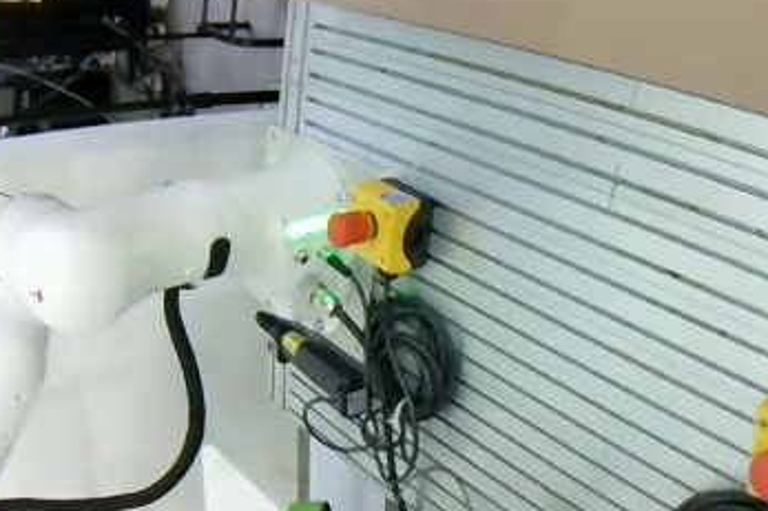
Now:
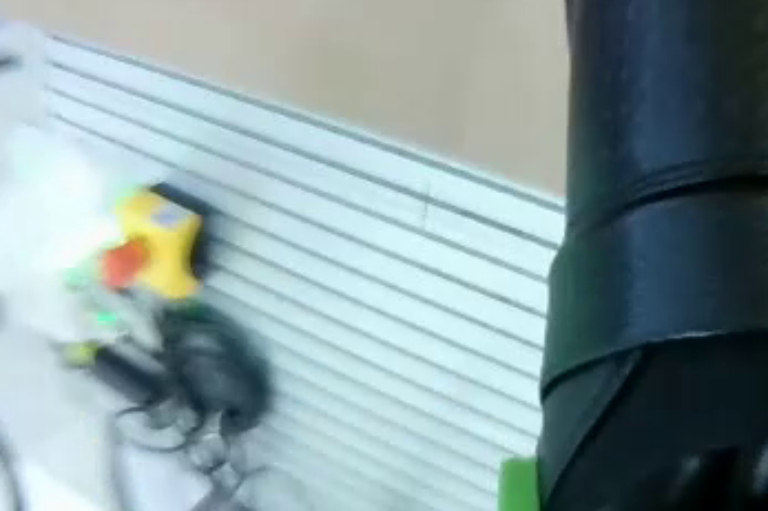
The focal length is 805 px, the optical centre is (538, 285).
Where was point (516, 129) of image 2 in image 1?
[678, 41]
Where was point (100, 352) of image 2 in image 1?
[308, 345]
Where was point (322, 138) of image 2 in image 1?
[536, 130]
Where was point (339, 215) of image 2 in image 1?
[543, 202]
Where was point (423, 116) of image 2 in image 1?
[609, 39]
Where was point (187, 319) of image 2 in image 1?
[392, 303]
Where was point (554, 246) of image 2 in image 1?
[724, 221]
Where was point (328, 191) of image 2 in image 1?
[537, 179]
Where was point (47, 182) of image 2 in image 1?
[293, 167]
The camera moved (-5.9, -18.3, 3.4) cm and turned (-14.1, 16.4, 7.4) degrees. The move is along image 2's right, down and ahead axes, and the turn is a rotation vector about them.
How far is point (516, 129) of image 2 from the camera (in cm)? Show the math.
Same point in image 1: (678, 41)
Lens distortion: too large to triangulate
Depth by eye: about 38.4 cm
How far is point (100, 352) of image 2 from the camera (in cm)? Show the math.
Same point in image 1: (308, 345)
Lens distortion: too large to triangulate
Depth by eye: about 84.9 cm
